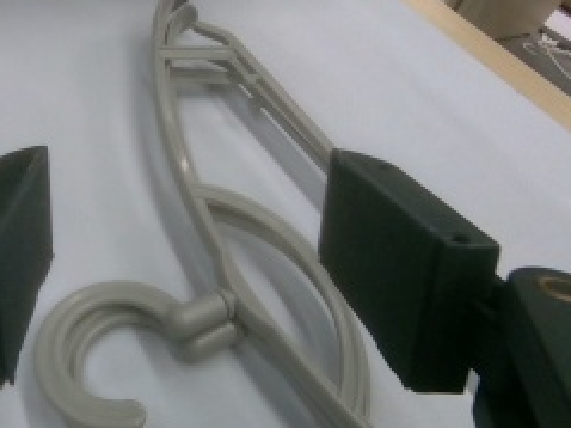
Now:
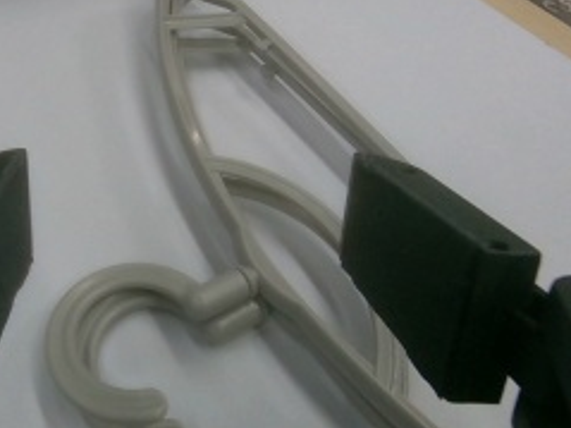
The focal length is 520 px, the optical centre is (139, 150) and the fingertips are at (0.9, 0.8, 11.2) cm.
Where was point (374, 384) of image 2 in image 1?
[338, 404]
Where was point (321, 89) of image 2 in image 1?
[303, 124]
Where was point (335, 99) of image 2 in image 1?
[316, 133]
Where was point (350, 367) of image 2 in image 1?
[316, 388]
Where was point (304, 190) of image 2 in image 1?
[283, 219]
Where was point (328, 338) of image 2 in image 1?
[297, 360]
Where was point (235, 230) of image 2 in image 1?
[216, 254]
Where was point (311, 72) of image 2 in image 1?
[295, 108]
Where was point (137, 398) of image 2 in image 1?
[118, 408]
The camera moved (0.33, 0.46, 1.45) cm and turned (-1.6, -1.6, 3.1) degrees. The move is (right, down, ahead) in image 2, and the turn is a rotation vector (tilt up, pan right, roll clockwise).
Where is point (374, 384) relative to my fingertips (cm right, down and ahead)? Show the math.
In image 1: (338, 404)
Lens distortion: small
With the camera's turn undone = (338, 404) rotated by (1.6, 1.6, -3.1) degrees = (365, 378)
Disparity in x = 365 − 374 = -9 px, too small to triangulate
Estimated depth ≈ 18.3 cm
Right of the camera = (x − centre x) × depth ÷ focal length = (374 − 139) × 18.3 ÷ 520 = 8.3 cm
Down from the camera = (y − centre y) × depth ÷ focal length = (384 − 150) × 18.3 ÷ 520 = 8.2 cm
Offset = (right, down, depth) − fingertips = (8.3, 8.2, 18.3) − (0.9, 0.8, 11.2) = (7.4, 7.4, 7.1) cm
Would the fingertips close on that exact spot? no
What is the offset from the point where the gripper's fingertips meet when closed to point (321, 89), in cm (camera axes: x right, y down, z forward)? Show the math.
In image 1: (303, 124)
Lens distortion: small
With the camera's turn undone = (303, 124) rotated by (1.6, 1.6, -3.1) degrees = (317, 100)
Disparity in y = 100 − 89 = 11 px
Pixels from centre = 100 − 150 = -50 px
Depth = (focal length × move down − pixels from centre × move ahead) ÷ disparity = (520 × 0.46 − (-50) × 1.45) ÷ 11 = (239.2 − (-72.5)) ÷ 11 = 311.7 ÷ 11 = 28.3 cm
Right of the camera = (x − centre x) × depth ÷ focal length = (321 − 139) × 28.3 ÷ 520 = 9.9 cm
Down from the camera = (y − centre y) × depth ÷ focal length = (89 − 150) × 28.3 ÷ 520 = -3.3 cm
Offset = (right, down, depth) − fingertips = (9.9, -3.3, 28.3) − (0.9, 0.8, 11.2) = (9.0, -4.1, 17.1) cm
Would the fingertips close on that exact spot? no
